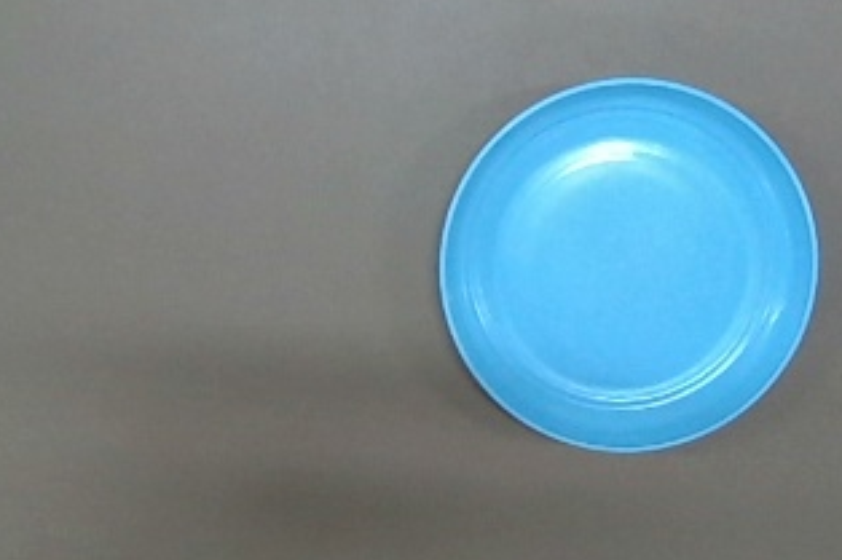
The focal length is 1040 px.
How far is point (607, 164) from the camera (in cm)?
55.5
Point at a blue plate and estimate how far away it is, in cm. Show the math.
Location: (628, 239)
Edges: (495, 398), (762, 131)
Size in the image = sqrt((762 - 495)^2 + (398 - 131)^2) = 378 px
Real size ≈ 19.7 cm
Depth = focal length * real size / size in the image = 1040 * 19.7 / 378 = 54.2 cm
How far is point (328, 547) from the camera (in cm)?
58.4
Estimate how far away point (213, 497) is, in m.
0.583
